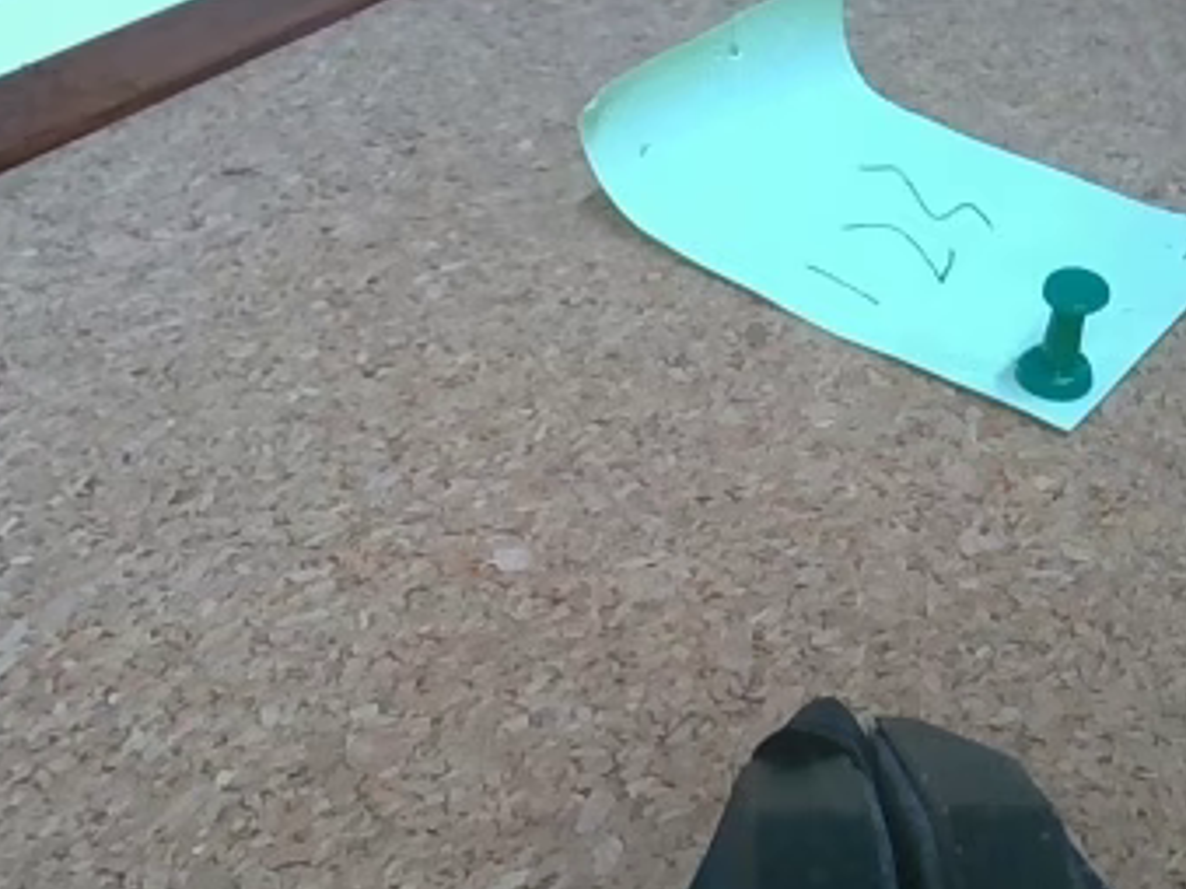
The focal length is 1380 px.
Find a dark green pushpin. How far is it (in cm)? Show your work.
Position in the image: (1058, 334)
Opposite edges: (1046, 398), (1087, 271)
Size in the image = sqrt((1087 - 1046)^2 + (398 - 271)^2) = 133 px
True size: about 1.4 cm
Depth = focal length * true size / size in the image = 1380 * 1.4 / 133 = 14.5 cm
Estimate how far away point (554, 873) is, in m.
0.105
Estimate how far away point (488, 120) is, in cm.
18.7
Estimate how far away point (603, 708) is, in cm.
11.7
